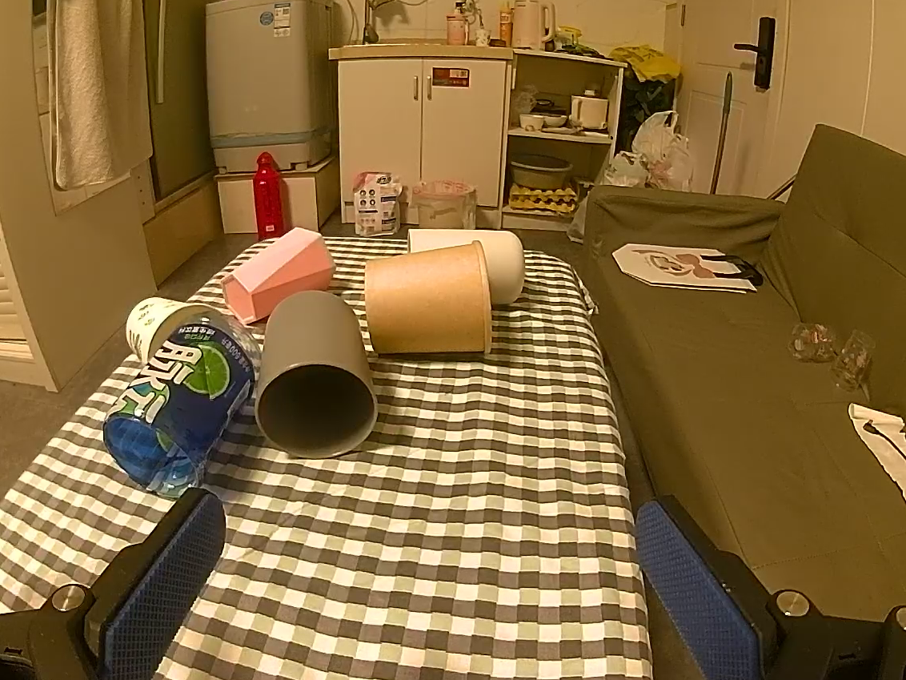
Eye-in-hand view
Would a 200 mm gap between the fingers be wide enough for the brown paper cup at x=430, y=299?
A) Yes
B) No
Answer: A) Yes
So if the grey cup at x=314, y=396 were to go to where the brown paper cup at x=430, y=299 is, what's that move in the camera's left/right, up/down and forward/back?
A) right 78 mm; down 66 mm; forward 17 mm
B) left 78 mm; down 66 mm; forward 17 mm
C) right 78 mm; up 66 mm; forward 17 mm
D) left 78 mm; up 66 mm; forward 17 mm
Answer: C) right 78 mm; up 66 mm; forward 17 mm
